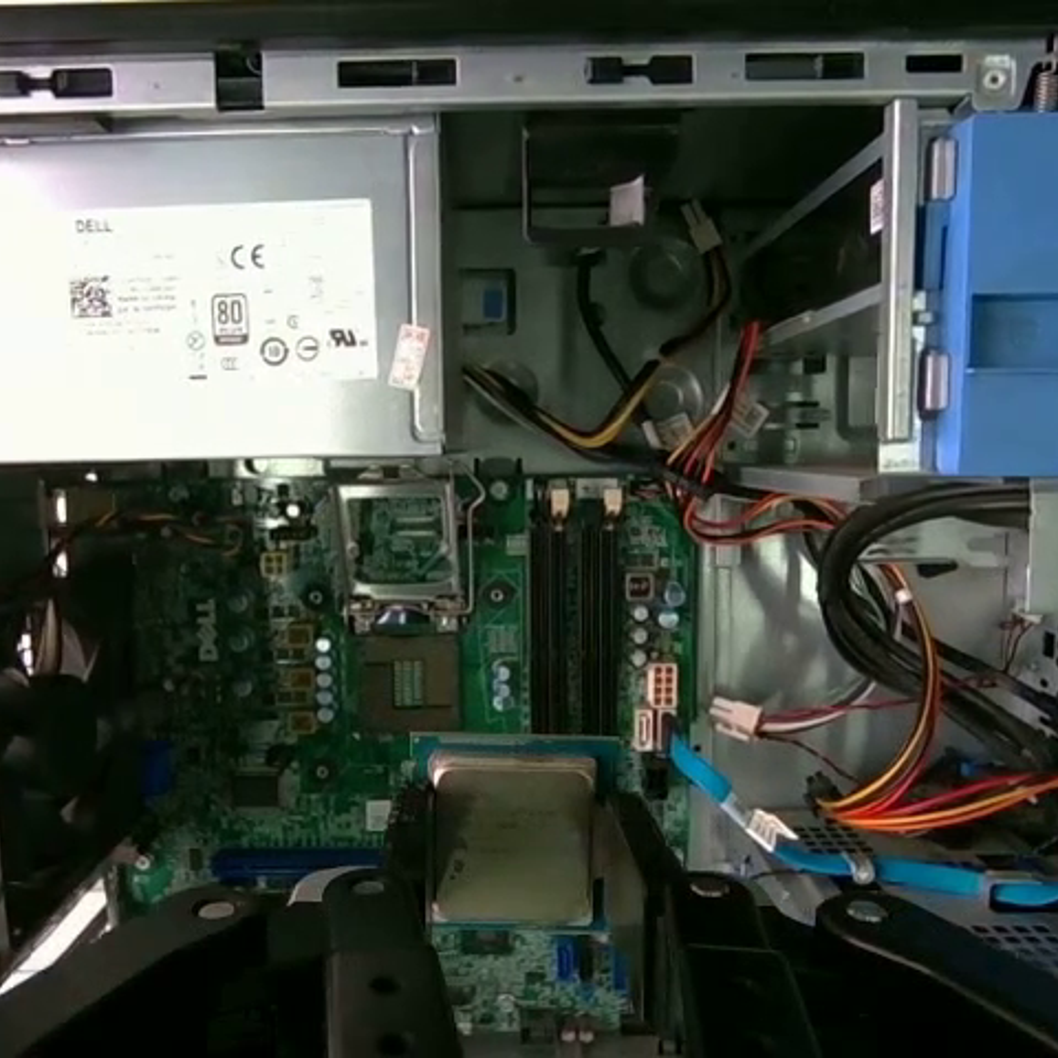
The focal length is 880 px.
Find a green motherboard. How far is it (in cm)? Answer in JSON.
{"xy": [300, 699], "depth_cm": 36.7}
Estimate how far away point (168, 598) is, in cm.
36.3
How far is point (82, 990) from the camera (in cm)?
8.5
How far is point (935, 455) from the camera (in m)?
0.210
